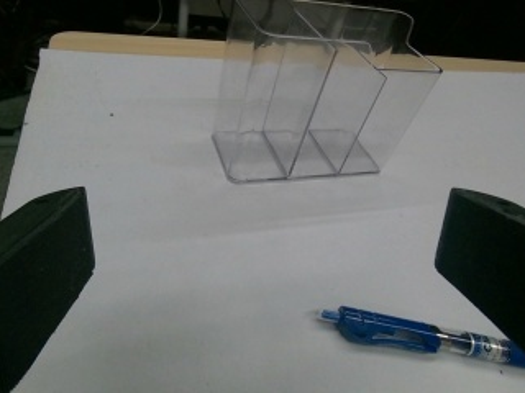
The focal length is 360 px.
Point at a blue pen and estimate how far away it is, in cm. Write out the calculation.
Pixel: (368, 328)
Edges: (425, 353), (431, 325)
Apparent span = sqrt((431 - 425)**2 + (353 - 325)**2) = 29 px
Physical span ~ 1.4 cm
Distance = focal length * physical span / apparent span = 360 * 1.4 / 29 = 17.4 cm
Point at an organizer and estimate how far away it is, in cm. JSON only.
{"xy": [327, 84], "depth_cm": 20.8}
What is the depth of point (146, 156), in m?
0.247
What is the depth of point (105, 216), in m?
0.204
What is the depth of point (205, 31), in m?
1.948
